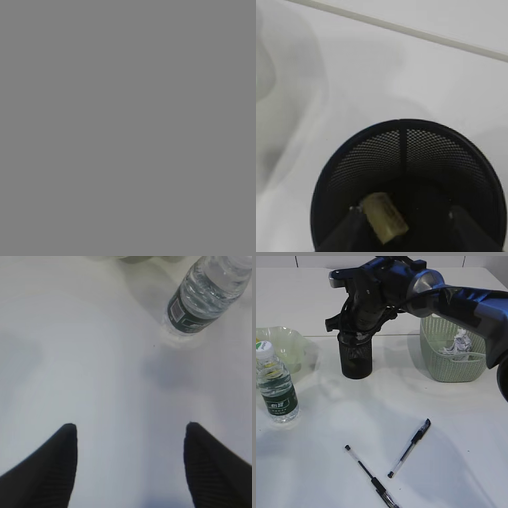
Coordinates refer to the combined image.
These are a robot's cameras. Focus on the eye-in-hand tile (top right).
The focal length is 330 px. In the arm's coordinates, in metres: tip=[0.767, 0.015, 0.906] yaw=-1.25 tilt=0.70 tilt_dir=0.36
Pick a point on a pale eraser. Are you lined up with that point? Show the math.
Pale eraser: at (385, 216)
Going straight down, the gripper lands at: (406, 226)
Offset right in the image ≈ -0.015 m
Offset up in the image ≈ 0.007 m
Image right, in the arm's axes = (cos(yaw), sin(yaw)) = (cos(-1.25), sin(-1.25)) = (0.315, -0.949)
Image up, in the arm's axes = (-sin(yaw), cos(yaw)) = (0.949, 0.315)
Move = offset right × image right + offset up × image up = -0.015 × (0.315, -0.949) + 0.007 × (0.949, 0.315) = (0.002, 0.016) m
Goal = tip + move = (0.767, 0.015) + (0.002, 0.016) = (0.769, 0.031) m
Distance to move = √(0.002² + 0.016²) = 0.016 m
Lined up (within 0.02 m)? 0.016 < 0.02, so yes
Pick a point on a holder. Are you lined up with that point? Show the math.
Holder: at (406, 129)
Going straight down, the gripper lands at: (406, 226)
Offset right in the image ≈ 0.001 m
Offset up in the image ≈ 0.043 m
Image right, in the arm's axes = (cos(yaw), sin(yaw)) = (cos(-1.25), sin(-1.25)) = (0.315, -0.949)
Image up, in the arm's axes = (-sin(yaw), cos(yaw)) = (0.949, 0.315)
Move = offset right × image right + offset up × image up = 0.001 × (0.315, -0.949) + 0.043 × (0.949, 0.315) = (0.041, 0.013) m
Goal = tip + move = (0.767, 0.015) + (0.041, 0.013) = (0.808, 0.028) m
Distance to move = √(0.041² + 0.013²) = 0.043 m
Lined up (within 0.02 m)? 0.043 ≥ 0.02, so no
